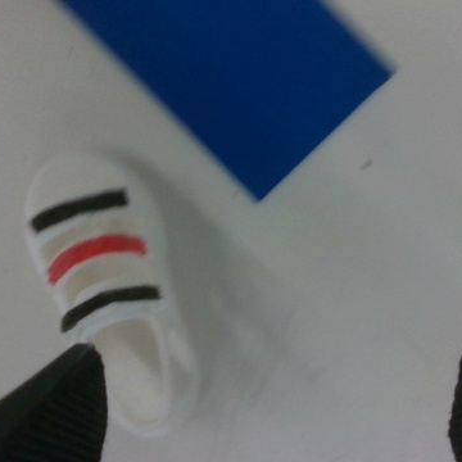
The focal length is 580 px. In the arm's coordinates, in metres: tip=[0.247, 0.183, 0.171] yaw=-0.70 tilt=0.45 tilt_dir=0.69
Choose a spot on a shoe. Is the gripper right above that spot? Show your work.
Shoe: at (103, 294)
Going straight down, the gripper lands at: (235, 326)
Offset right in the picture ≈ -0.053 m
Offset up in the picture ≈ 0.016 m
Picture right, in the arm's axes = (cos(yaw), sin(yaw)) = (cos(-0.70), sin(-0.70)) = (0.765, -0.644)
Picture up, in the arm's axes = (-sin(yaw), cos(yaw)) = (0.644, 0.765)
Move = offset right · picture right + offset up · picture up = -0.053 · (0.765, -0.644) + 0.016 · (0.644, 0.765) = (-0.030, 0.046) m
Target = tip + move = (0.247, 0.183) + (-0.030, 0.046) = (0.217, 0.229) m
Distance to move = √((-0.030)² + 0.046²) = 0.055 m
Lined up (within 0.02 m)? 0.055 ≥ 0.02, so no
